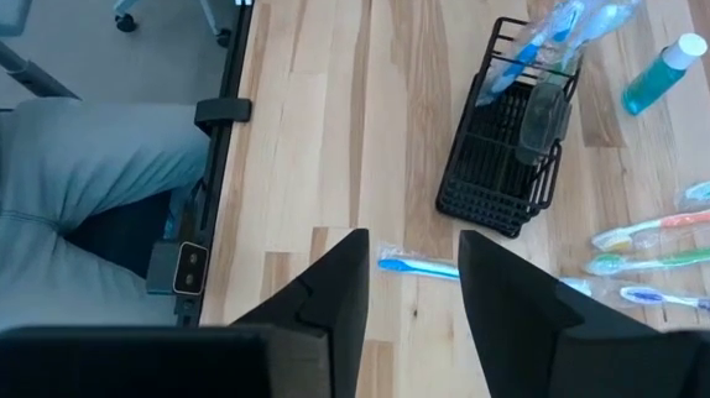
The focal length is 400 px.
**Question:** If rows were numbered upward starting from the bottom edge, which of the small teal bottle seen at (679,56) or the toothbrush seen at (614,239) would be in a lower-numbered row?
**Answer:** The toothbrush

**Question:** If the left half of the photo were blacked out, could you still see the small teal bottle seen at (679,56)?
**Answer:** Yes

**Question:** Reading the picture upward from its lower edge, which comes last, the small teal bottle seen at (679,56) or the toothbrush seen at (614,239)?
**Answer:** The small teal bottle

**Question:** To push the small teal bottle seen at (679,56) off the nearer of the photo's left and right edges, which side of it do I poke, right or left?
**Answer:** Left

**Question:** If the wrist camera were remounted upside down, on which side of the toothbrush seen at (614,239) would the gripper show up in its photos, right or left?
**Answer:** Right

